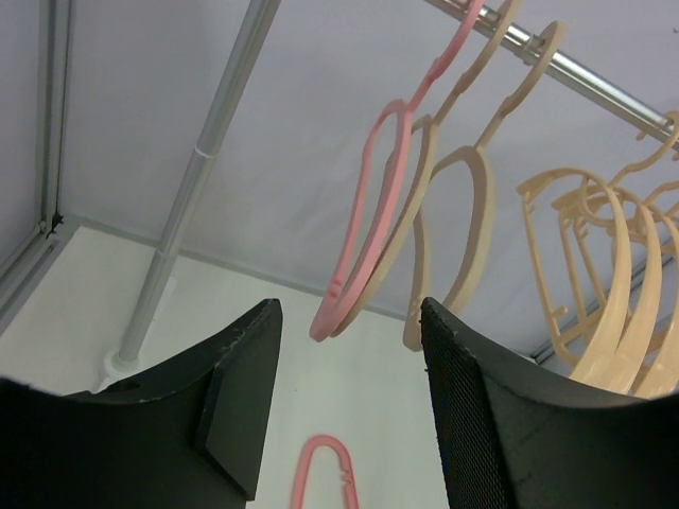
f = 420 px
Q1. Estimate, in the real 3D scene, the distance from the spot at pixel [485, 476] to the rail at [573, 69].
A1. 373mm

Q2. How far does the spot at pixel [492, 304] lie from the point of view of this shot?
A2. 1000mm

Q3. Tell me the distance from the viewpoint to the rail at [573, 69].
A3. 346mm

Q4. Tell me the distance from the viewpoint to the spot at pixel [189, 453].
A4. 70mm

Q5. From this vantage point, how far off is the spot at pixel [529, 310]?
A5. 1021mm

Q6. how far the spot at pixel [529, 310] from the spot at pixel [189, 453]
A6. 1072mm

